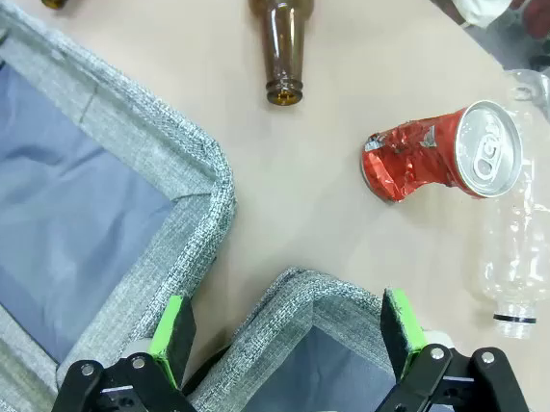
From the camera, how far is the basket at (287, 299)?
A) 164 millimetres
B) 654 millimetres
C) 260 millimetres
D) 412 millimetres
A) 164 millimetres
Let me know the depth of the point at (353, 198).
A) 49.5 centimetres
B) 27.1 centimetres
B) 27.1 centimetres
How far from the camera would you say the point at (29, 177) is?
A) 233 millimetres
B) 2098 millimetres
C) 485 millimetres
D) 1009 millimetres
A) 233 millimetres
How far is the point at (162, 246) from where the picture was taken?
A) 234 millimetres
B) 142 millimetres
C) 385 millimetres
A) 234 millimetres
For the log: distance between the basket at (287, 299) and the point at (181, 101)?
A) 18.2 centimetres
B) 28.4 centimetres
A) 18.2 centimetres
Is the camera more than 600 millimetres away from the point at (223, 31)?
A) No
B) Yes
A) No
